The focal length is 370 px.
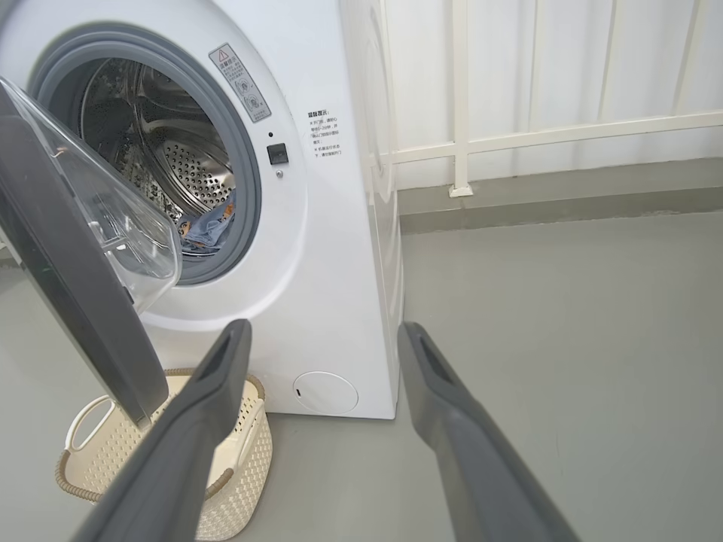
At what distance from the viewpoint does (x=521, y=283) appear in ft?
3.049

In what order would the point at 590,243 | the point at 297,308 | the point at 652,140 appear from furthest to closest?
the point at 652,140 → the point at 590,243 → the point at 297,308

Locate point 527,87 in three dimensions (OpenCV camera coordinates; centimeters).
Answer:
(47.1, -52.3, 110.5)

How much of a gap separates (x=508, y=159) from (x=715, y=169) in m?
0.563

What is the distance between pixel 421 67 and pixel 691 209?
2.799ft

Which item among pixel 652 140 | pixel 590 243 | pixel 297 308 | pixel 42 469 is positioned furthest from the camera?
pixel 652 140

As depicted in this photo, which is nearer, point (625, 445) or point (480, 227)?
point (625, 445)

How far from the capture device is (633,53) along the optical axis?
104.0cm

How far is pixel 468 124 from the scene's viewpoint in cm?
111.5

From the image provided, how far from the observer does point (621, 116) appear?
1125 mm

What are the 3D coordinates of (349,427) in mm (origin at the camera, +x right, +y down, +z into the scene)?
(-20, 260, 617)

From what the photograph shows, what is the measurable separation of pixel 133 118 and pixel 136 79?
74 millimetres

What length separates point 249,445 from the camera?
465 mm

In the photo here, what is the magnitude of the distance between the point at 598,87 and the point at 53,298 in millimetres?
1336

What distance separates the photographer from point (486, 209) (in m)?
1.173

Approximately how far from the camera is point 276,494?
0.526 m

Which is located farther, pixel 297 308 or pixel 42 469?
pixel 42 469

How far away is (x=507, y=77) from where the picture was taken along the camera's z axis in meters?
1.093

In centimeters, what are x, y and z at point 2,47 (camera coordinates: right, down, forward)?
(-41.4, -26.1, 36.0)

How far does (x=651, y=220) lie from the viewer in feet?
3.660

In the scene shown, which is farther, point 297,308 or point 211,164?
point 211,164

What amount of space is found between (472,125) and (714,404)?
88.3cm

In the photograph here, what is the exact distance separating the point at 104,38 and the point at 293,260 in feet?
1.066
